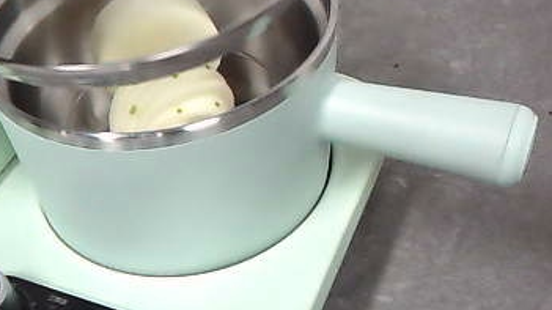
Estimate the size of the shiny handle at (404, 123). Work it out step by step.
Physical size ≈ 8.0 cm
Edges: (322, 107), (531, 148)
Size in the image = √((531 - 322)² + (148 - 107)²) = 213 px
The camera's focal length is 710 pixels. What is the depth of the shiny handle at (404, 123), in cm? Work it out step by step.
Depth = focal length · physical size / size in the image = 710 · 8.0 / 213 = 26.7 cm
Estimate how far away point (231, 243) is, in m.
0.315
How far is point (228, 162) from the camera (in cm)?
27.8
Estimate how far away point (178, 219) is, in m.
0.297
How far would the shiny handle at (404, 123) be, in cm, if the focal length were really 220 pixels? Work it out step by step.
Depth = focal length · physical size / size in the image = 220 · 8.0 / 213 = 8.3 cm
